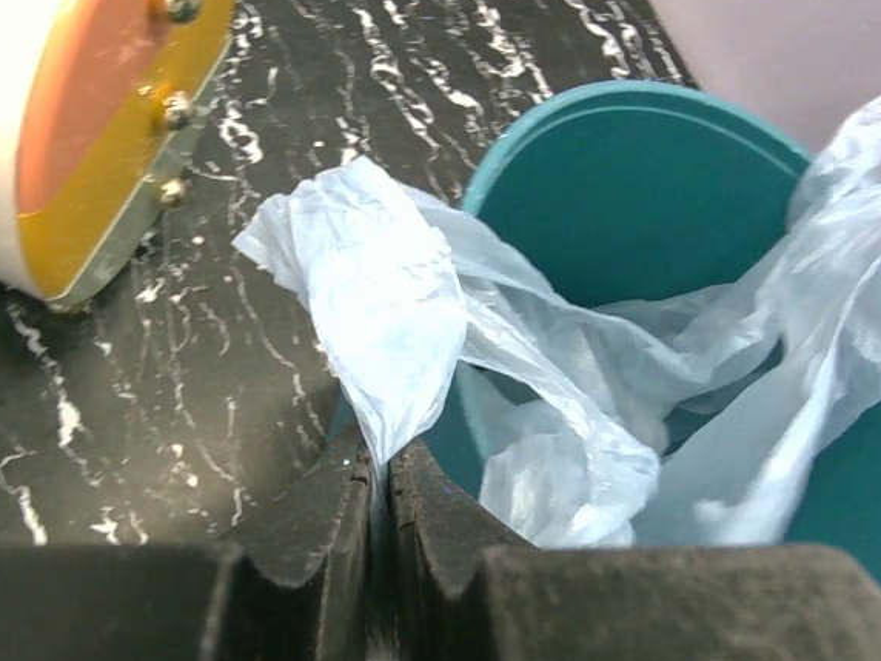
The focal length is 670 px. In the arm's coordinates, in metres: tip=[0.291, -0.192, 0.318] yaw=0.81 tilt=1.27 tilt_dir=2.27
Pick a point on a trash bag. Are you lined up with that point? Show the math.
Trash bag: at (758, 359)
Where the gripper would land if lowered vertically: (379, 433)
Error right in the picture ≈ 0.198 m
Error up in the picture ≈ 0.067 m
Picture right, in the arm's axes = (cos(yaw), sin(yaw)) = (cos(0.81), sin(0.81)) = (0.689, 0.724)
Picture up, in the arm's axes = (-sin(yaw), cos(yaw)) = (-0.724, 0.689)
Move = error right · picture right + error up · picture up = 0.198 · (0.689, 0.724) + 0.067 · (-0.724, 0.689) = (0.088, 0.190) m
New position = tip + move = (0.291, -0.192) + (0.088, 0.190) = (0.379, -0.002) m
Distance to move = √(0.088² + 0.190²) = 0.209 m
Lined up (within 0.02 m)? 0.209 ≥ 0.02, so no
